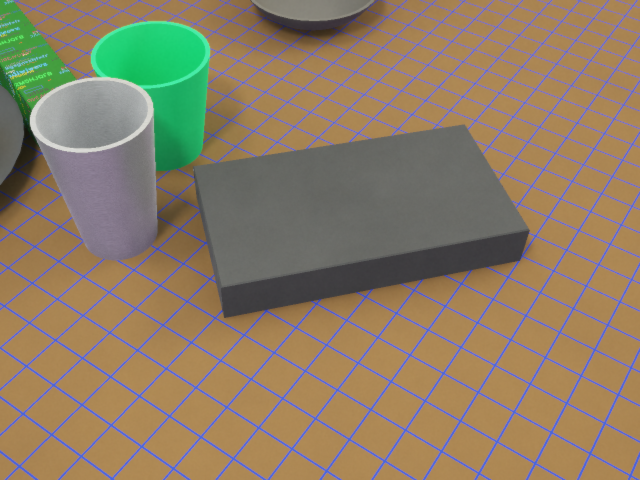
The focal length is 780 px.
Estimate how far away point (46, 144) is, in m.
0.425
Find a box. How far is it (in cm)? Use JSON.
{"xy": [353, 218], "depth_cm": 49.0}
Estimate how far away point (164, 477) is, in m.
0.402
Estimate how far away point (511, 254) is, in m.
0.501
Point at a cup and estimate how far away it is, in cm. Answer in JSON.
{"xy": [105, 174], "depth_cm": 43.8}
